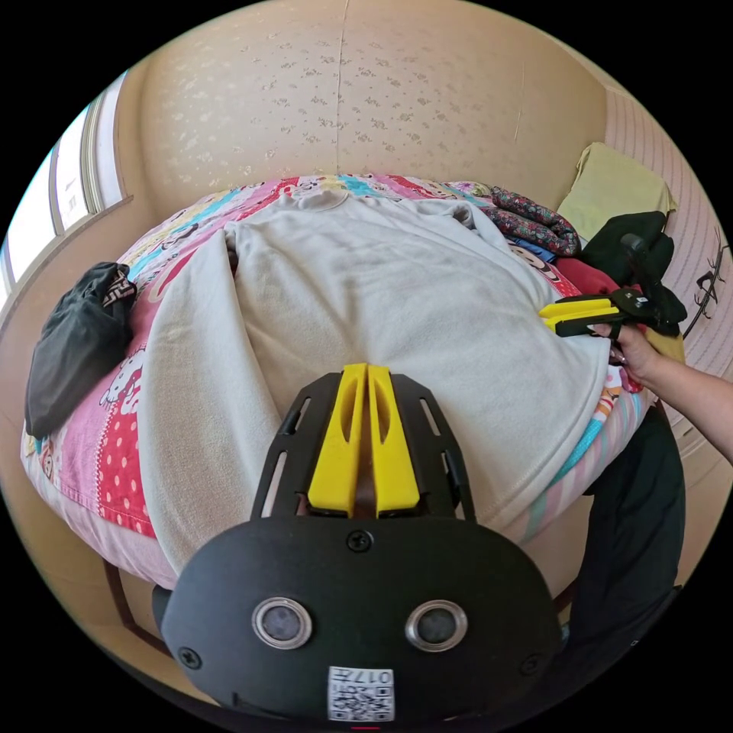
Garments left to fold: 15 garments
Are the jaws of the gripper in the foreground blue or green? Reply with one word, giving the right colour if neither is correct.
Yellow
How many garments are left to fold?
There are 15 garments left to fold.
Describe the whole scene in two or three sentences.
A pale long-sleeved garment is spread out on a bed with a colourful patterned cover, with other clothes lying around it. A black gripper with yellow jaws is in the foreground, and a hand on the right holds a similar gripper near the garment. A patterned wall is behind the bed, and a window is on the left.
How much distance lies between the beige long sleeve at (396, 305) and the spot at (529, 329), point to point? Tell me briefly.
Roughly 6in.
Give an estimate of the distance between the spot at (338, 366) and the spot at (260, 392). Tell me briefly.
Straight line: 2in.
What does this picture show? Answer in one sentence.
It shows a light-coloured top laid out on a bed, with two black and yellow grippers and some other clothes around it.
